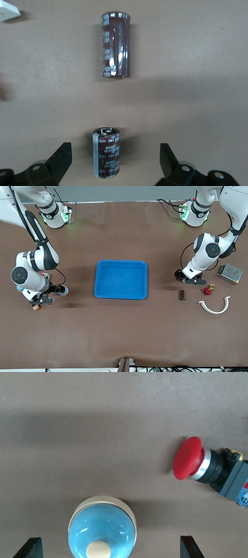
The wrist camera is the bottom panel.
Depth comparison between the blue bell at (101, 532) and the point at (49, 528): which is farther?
the point at (49, 528)
